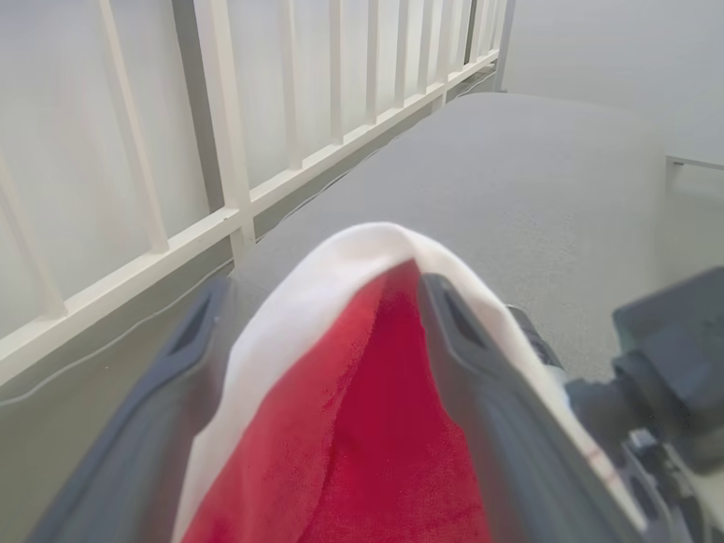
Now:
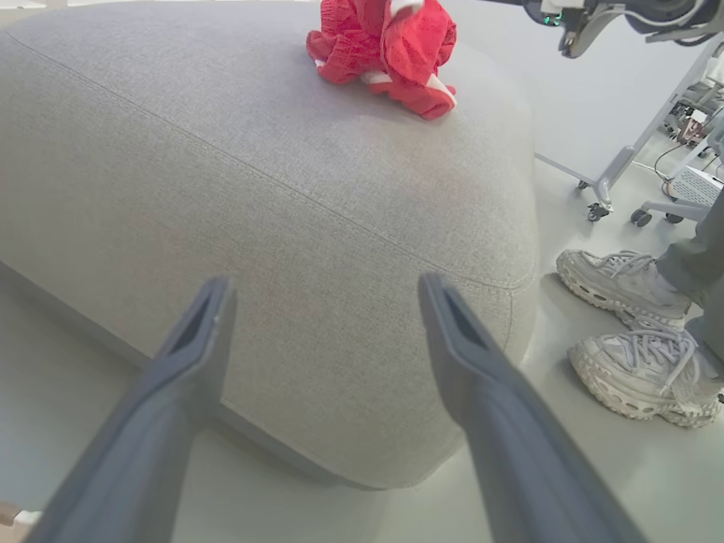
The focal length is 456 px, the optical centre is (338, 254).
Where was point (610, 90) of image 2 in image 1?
out of view
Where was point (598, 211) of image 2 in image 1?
out of view
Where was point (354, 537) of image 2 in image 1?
out of view
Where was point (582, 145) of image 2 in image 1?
out of view
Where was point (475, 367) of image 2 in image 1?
on the gripper
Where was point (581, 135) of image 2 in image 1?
out of view
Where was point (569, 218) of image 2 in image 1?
out of view
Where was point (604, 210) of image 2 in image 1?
out of view
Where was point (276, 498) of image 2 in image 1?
out of view
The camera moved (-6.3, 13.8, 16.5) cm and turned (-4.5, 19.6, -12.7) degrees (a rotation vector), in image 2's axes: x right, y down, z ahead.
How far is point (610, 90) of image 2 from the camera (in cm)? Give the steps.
Match in image 1: out of view, so can't triangulate
Depth by eye: about 164.6 cm
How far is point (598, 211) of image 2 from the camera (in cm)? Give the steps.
Match in image 1: out of view, so can't triangulate
Depth by eye: about 164.6 cm
